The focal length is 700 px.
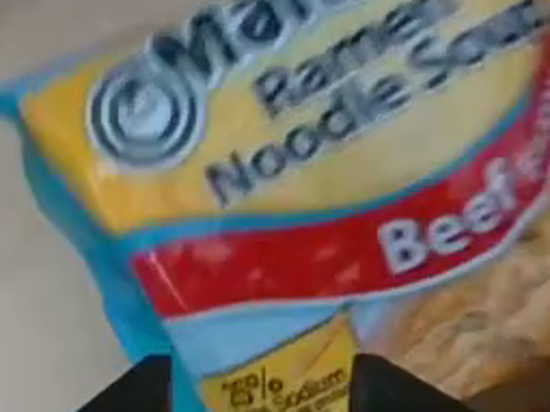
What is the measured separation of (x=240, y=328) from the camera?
0.135 meters

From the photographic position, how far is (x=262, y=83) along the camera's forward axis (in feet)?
0.452

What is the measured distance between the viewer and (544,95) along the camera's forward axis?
0.145m

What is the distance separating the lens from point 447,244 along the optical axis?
14.1 cm

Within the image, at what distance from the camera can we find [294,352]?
0.137 meters

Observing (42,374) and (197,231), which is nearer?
(197,231)

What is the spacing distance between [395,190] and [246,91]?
1.37 inches

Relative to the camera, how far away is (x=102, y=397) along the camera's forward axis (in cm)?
8.4

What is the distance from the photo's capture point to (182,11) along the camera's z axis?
179 millimetres

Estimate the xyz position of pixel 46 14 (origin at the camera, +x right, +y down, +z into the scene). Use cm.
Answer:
(-5.9, -4.9, 17.7)

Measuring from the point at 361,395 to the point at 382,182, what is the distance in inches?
2.04

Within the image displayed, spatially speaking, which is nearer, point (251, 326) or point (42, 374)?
point (251, 326)

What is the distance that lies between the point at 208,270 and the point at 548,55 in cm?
7.9

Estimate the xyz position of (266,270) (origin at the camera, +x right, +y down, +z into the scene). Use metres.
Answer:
(-0.002, 0.013, 0.136)

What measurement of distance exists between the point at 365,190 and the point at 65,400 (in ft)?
0.303

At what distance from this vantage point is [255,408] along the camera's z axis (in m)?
0.136

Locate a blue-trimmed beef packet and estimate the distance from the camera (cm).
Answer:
(382,188), 14.0 cm
